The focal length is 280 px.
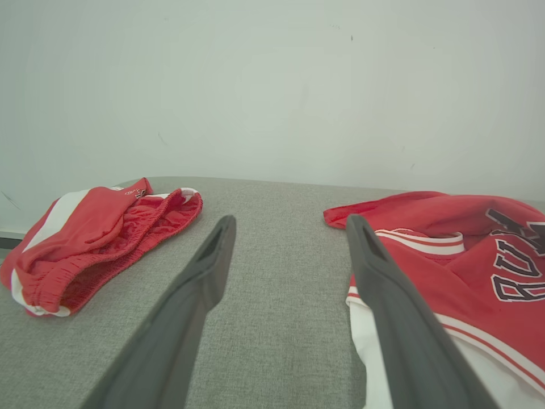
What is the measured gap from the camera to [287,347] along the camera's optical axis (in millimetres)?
206

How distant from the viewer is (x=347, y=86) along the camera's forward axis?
1.853ft

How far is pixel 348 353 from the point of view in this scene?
20.0cm

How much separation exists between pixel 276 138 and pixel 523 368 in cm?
54.8

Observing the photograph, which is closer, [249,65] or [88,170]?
[249,65]

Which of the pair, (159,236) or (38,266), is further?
(159,236)

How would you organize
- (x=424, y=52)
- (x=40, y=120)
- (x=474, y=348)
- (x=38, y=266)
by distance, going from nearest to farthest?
(x=474, y=348), (x=38, y=266), (x=424, y=52), (x=40, y=120)

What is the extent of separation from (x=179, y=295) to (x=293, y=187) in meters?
0.392

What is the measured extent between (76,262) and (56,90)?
0.587 meters

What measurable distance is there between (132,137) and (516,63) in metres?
0.832

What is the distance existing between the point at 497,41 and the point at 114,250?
73.5 centimetres

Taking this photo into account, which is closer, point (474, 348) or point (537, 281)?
point (474, 348)

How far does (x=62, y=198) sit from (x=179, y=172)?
332mm

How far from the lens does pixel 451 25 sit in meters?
0.503

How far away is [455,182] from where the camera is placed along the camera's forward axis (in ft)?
2.048

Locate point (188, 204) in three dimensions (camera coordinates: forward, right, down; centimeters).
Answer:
(35.2, -10.4, 0.0)

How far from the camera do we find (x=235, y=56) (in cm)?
56.4

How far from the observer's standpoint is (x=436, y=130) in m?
0.581

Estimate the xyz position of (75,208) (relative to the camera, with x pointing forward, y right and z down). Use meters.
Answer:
(0.327, -0.229, 0.005)

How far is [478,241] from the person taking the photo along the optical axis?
259mm

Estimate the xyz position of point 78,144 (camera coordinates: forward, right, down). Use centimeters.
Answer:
(66.7, -45.7, -14.3)

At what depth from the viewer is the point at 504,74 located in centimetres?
52.5

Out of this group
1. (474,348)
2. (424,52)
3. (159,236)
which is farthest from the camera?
(424,52)
